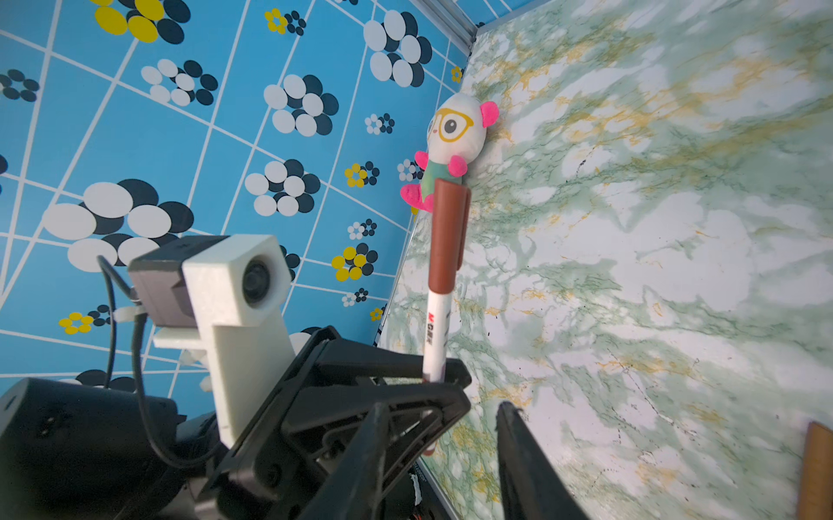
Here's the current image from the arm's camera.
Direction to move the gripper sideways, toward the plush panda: right.
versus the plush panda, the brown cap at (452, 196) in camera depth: closer
